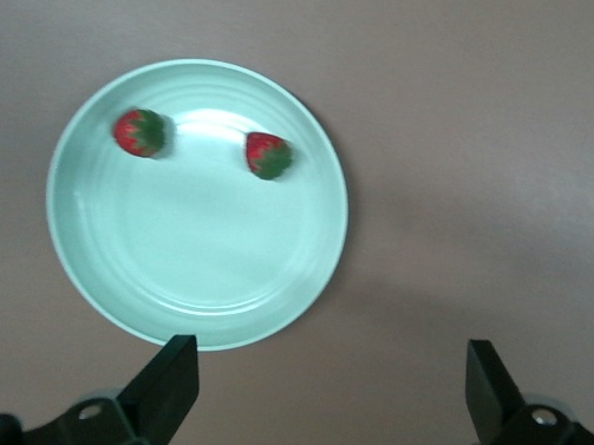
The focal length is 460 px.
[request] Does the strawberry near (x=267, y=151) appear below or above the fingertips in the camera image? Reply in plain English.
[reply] In the camera image, the strawberry near (x=267, y=151) is above the fingertips.
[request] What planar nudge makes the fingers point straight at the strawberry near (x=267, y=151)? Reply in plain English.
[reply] The gripper is lined up with the strawberry near (x=267, y=151) once it moves 0.051 m left and 0.076 m up.
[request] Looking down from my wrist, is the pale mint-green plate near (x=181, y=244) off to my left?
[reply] Yes
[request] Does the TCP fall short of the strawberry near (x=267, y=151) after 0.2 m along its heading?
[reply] No
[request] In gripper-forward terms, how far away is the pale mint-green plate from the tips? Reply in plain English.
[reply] To be level with the pale mint-green plate, the gripper must still advance 0.168 m.
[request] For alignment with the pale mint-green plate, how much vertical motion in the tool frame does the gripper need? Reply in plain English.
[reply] The up/down offset of the pale mint-green plate from the tool axis, in the end effector's frame, is 0.009 m up.
